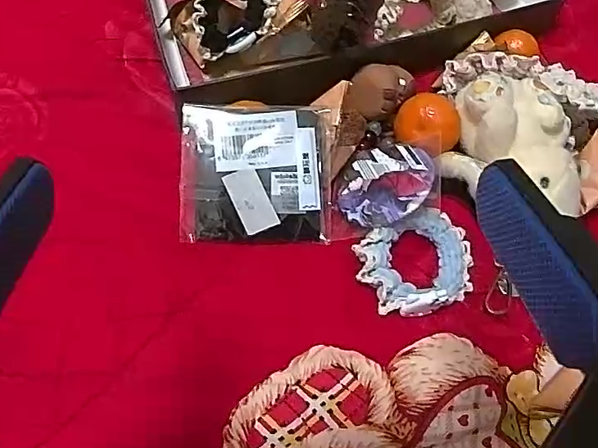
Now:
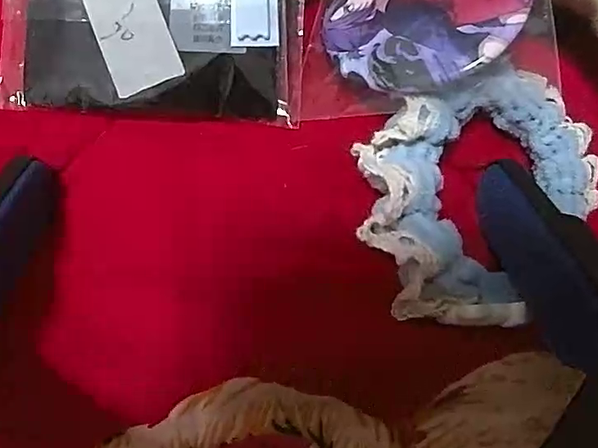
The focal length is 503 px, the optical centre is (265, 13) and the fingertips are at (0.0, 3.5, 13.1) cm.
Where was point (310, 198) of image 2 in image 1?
[336, 271]
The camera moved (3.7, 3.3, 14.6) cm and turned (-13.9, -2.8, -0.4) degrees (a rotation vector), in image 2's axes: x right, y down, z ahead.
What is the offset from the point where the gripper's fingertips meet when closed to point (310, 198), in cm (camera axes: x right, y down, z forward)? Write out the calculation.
Match in image 1: (336, 271)
Lens distortion: too large to triangulate
Estimated depth ~ 10.3 cm
Right of the camera ~ 1.0 cm
Down from the camera ~ 4.0 cm
Offset = (right, down, depth) - fingertips = (1.0, 4.0, 10.3) - (0.0, 3.5, 13.1) = (1.0, 0.5, -2.8) cm
Between the fingers? maybe
